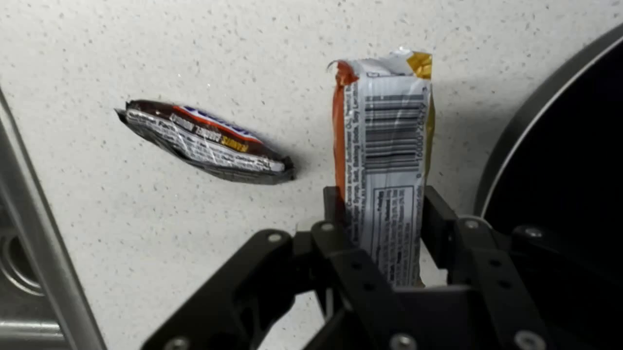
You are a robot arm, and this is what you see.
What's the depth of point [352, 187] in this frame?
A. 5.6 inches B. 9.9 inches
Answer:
A
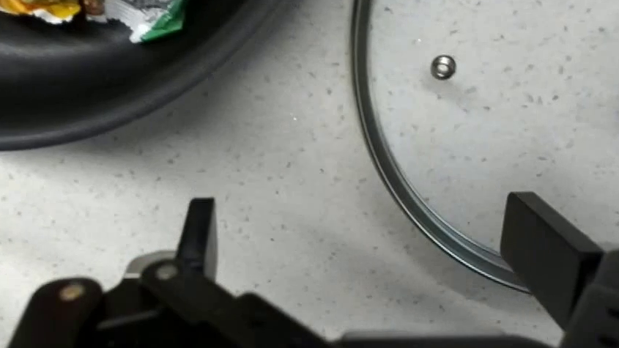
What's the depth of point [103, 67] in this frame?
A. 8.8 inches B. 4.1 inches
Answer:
A
